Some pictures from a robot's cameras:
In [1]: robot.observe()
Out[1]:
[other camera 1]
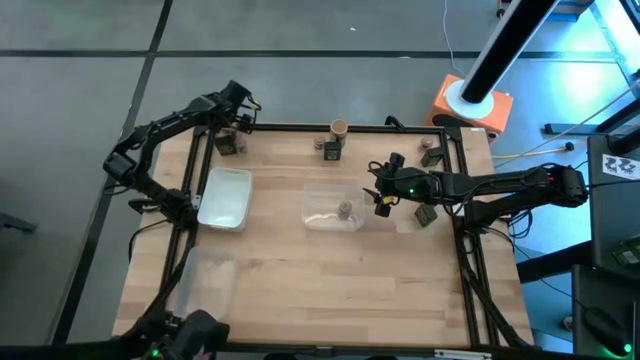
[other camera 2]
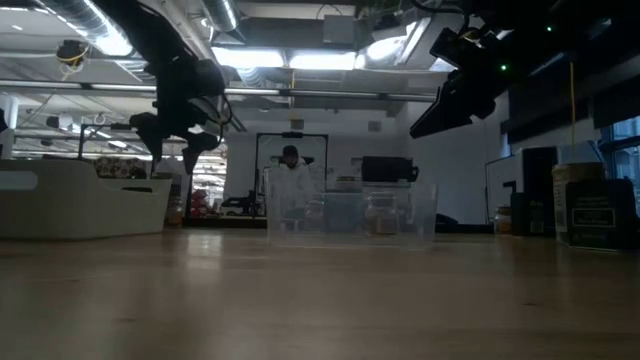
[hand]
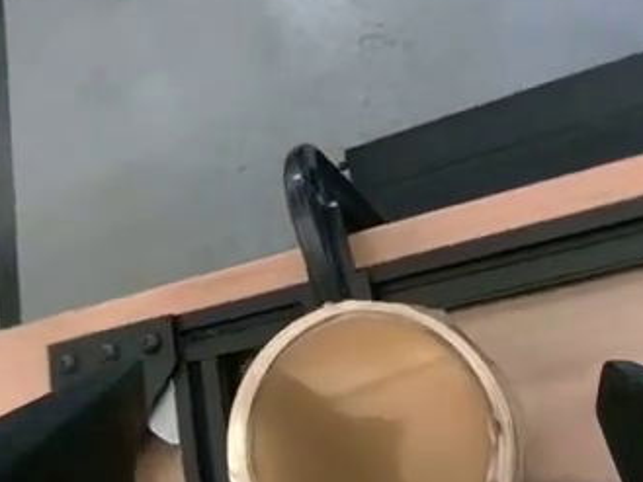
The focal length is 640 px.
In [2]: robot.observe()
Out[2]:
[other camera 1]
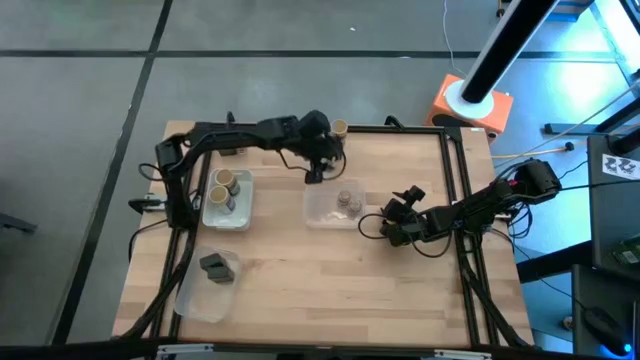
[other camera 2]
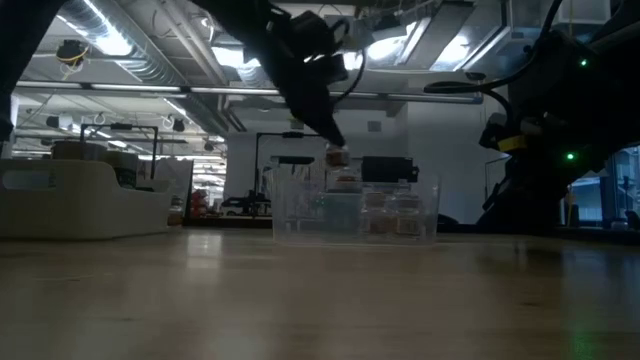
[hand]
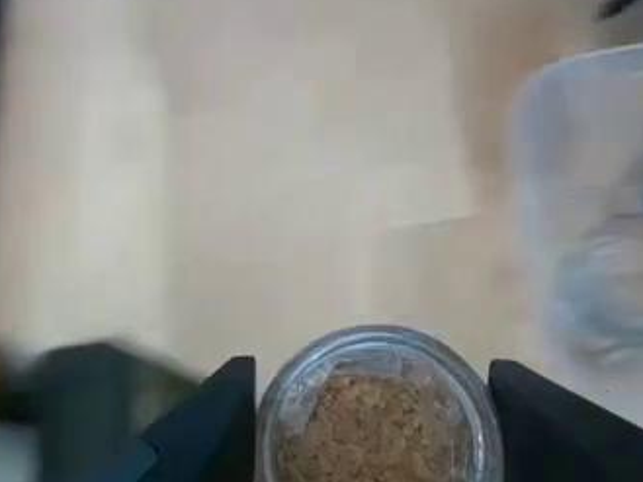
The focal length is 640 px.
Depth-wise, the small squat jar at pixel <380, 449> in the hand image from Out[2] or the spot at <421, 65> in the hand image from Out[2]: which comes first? The small squat jar at pixel <380, 449> in the hand image from Out[2], by the look of it.
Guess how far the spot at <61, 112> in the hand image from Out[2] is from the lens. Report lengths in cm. 33 cm from the camera.
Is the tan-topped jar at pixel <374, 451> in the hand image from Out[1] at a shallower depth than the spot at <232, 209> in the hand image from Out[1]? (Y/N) Y.
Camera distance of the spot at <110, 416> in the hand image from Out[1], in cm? Somewhere near 9 cm.
